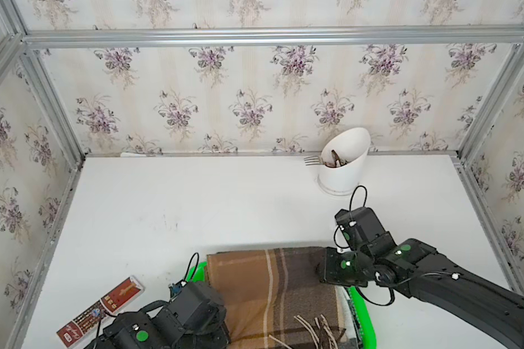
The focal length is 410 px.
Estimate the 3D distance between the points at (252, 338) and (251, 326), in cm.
2.9
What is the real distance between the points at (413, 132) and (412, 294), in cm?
75.3
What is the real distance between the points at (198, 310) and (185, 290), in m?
0.035
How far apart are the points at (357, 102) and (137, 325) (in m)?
0.864
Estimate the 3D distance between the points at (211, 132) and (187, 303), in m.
0.711
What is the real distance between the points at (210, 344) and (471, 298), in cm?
40.0
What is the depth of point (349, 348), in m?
0.778
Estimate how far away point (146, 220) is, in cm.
108.2
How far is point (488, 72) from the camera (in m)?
1.061
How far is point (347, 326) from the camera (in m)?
0.795
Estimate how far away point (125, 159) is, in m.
1.254
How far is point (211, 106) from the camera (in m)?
1.144
